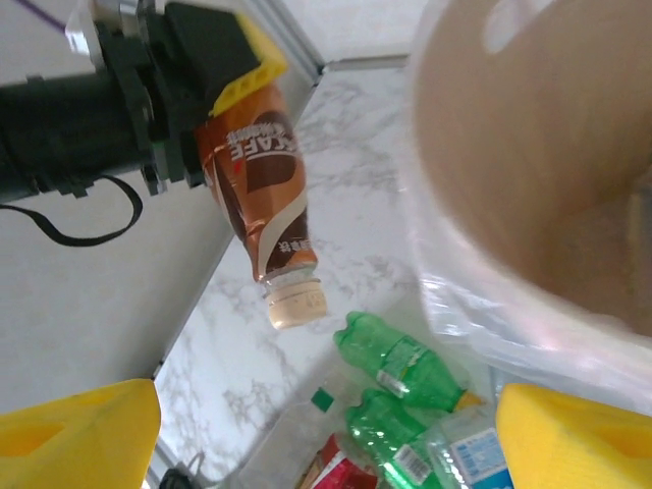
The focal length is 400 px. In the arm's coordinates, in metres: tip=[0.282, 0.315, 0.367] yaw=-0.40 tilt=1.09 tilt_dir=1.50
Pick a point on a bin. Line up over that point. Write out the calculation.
Bin: pixel (526, 153)
Going straight down, the gripper lands at: (543, 472)
Error right in the image ≈ 0.063 m (measured in the arm's xy plane; from this camera angle, the point appears left of the landing spot)
Error up in the image ≈ 0.205 m
Image right, in the arm's axes = (cos(yaw), sin(yaw)) = (cos(-0.40), sin(-0.40)) = (0.921, -0.389)
Image up, in the arm's axes = (-sin(yaw), cos(yaw)) = (0.389, 0.921)
Move = error right × image right + error up × image up = 0.063 × (0.921, -0.389) + 0.205 × (0.389, 0.921) = (0.138, 0.164) m
Goal = tip + move = (0.282, 0.315) + (0.138, 0.164) = (0.420, 0.479) m
Length of the move = √(0.138² + 0.164²) = 0.214 m
Lined up to begin with (within 0.02 m)? 0.214 ≥ 0.02, so no
